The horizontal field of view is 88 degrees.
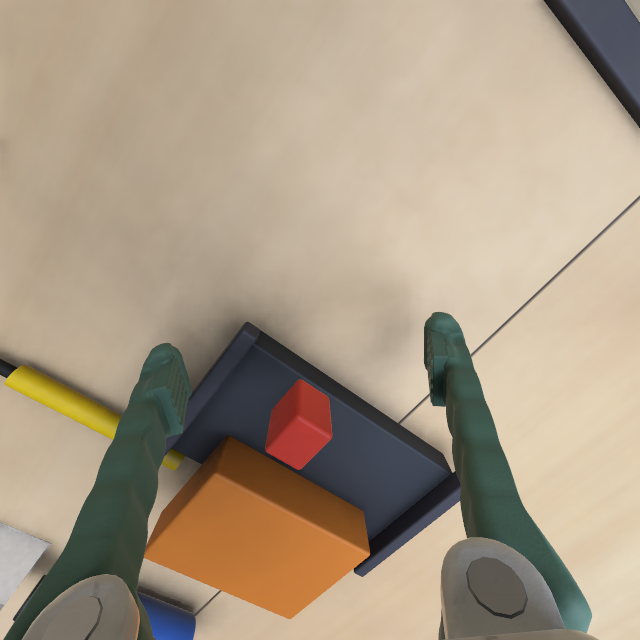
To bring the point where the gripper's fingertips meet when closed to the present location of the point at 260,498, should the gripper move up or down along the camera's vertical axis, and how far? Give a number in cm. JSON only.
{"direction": "down", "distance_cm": 8.7}

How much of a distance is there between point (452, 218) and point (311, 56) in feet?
0.364

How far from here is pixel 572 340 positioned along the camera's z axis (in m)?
0.222

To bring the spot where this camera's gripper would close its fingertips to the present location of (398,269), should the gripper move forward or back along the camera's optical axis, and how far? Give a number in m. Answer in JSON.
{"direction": "forward", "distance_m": 0.025}

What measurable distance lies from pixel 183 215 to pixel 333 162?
0.089 m

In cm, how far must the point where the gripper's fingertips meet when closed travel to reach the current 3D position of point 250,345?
3.0

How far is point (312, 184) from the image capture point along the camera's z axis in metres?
0.181

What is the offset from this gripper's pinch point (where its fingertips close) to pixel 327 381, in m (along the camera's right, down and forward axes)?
(0.013, 0.023, 0.042)

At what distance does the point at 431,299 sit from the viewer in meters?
0.208

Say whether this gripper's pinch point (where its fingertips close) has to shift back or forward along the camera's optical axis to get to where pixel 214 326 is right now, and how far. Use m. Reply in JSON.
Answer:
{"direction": "forward", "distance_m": 0.036}

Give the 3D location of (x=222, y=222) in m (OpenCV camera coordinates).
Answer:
(-0.056, -0.056, 0.188)

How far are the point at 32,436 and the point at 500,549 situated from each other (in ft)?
1.002

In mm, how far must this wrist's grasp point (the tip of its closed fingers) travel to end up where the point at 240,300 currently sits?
59

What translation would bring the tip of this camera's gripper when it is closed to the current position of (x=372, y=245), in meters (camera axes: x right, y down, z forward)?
(0.039, -0.063, 0.019)

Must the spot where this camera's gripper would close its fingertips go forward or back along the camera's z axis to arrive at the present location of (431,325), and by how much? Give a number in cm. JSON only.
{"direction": "back", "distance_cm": 1.8}

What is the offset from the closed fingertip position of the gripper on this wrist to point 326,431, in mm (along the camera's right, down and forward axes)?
(11, 30, -35)

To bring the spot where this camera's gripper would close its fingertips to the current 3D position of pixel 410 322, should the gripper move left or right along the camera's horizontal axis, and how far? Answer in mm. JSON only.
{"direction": "right", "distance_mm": 67}

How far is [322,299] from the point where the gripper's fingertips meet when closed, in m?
0.045

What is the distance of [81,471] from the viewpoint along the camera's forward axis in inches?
9.98

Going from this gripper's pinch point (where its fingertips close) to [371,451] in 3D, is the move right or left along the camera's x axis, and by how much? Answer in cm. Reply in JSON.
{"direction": "right", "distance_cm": 4.4}
